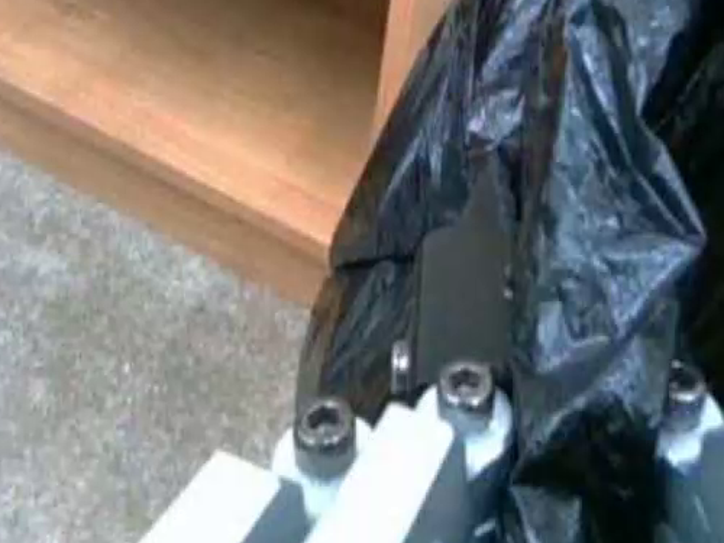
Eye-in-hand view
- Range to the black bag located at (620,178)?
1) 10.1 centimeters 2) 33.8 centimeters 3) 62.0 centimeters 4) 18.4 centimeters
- 1
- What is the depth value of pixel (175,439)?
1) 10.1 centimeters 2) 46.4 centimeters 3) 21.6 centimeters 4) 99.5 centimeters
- 2
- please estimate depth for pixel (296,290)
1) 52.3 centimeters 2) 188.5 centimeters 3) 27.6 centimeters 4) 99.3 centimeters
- 1
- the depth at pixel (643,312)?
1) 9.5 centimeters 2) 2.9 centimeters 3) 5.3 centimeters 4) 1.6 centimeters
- 1
